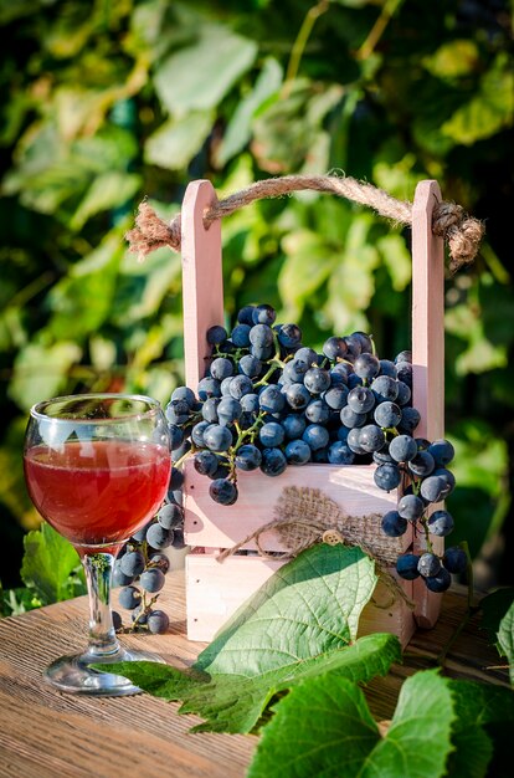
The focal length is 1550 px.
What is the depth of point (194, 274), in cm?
85.6
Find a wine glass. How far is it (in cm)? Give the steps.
Pixel: (96, 506)
Edge pixels: (96, 692), (98, 394)
Size in pixels = √((98 − 96)² + (692 − 394)²) = 298 px
Actual size ≈ 14.7 cm
Distance = focal length × actual size / size in pixels = 1550 × 14.7 / 298 = 76.5 cm
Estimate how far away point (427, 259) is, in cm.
80.9
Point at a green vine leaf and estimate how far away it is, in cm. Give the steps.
Pixel: (278, 641)
Edge pixels: (166, 699), (375, 582)
Size in pixels = √((375 − 166)² + (699 − 582)²) = 240 px
Actual size ≈ 11.8 cm
Distance = focal length × actual size / size in pixels = 1550 × 11.8 / 240 = 76.2 cm
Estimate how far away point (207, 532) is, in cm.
82.0
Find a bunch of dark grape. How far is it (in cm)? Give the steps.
Pixel: (306, 416)
Edge pixels: (179, 387), (452, 476)
Size in pixels = √((452 − 179)² + (476 − 387)²) = 287 px
Actual size ≈ 14.9 cm
Distance = focal length × actual size / size in pixels = 1550 × 14.9 / 287 = 80.5 cm
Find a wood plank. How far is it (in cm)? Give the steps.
Pixel: (427, 352)
Edge pixels: (427, 180), (427, 624)
Size in pixels = 624 − 180 = 444 px
Actual size ≈ 23.3 cm
Distance = focal length × actual size / size in pixels = 1550 × 23.3 / 444 = 81.3 cm
